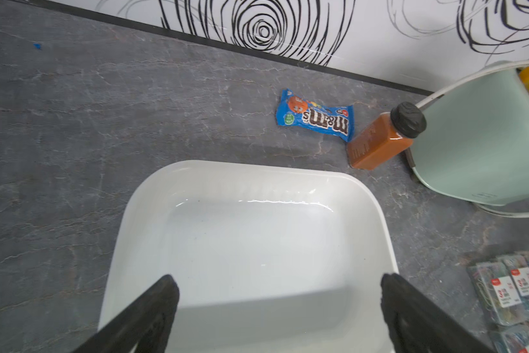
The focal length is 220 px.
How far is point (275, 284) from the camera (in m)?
0.234
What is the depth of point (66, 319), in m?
0.176
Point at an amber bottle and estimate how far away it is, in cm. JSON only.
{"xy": [388, 136], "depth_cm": 27.2}
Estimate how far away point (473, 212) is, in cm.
39.0
